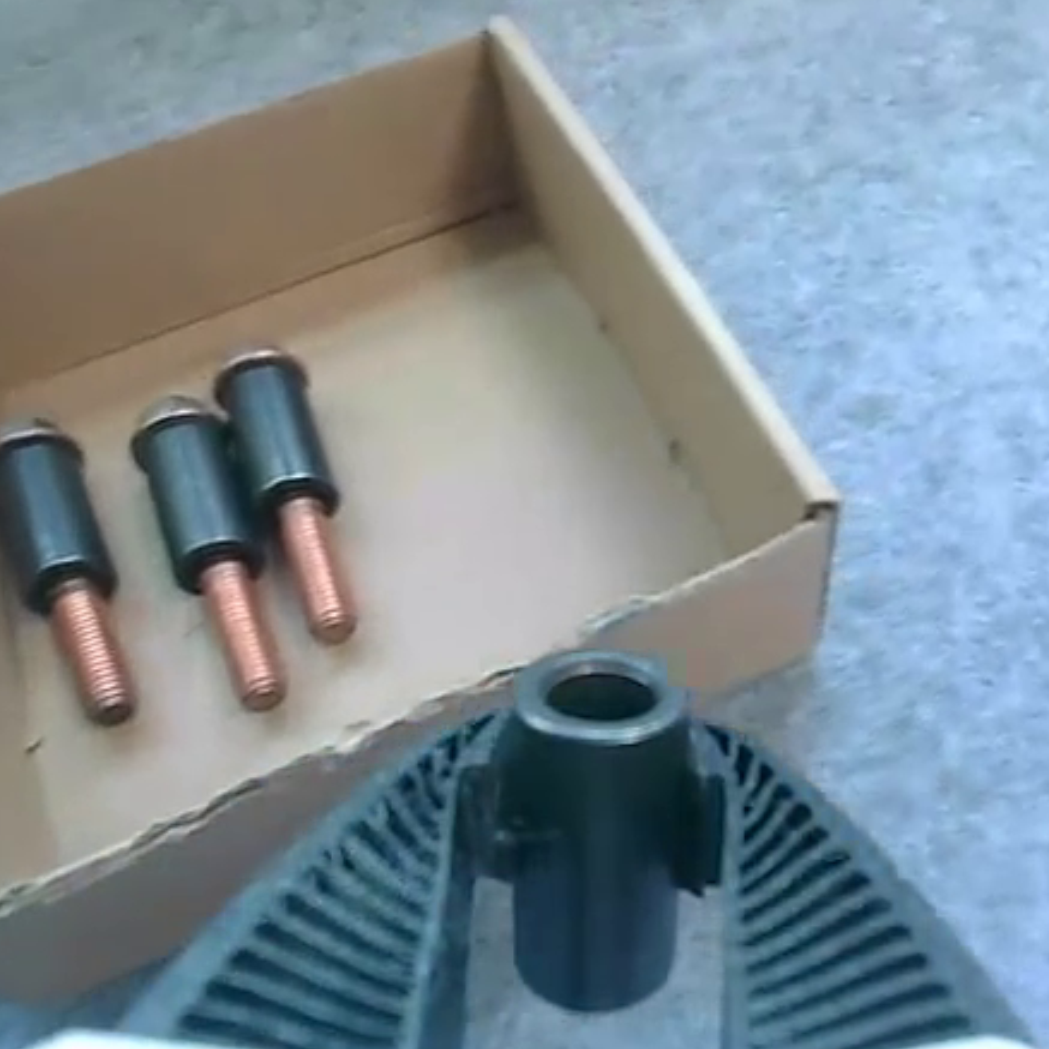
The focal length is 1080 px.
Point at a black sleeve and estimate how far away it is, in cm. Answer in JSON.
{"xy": [591, 894], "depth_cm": 11.9}
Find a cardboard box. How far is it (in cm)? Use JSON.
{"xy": [666, 387], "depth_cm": 22.5}
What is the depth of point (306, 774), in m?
0.157
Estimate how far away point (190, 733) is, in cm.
21.1
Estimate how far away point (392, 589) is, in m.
0.225
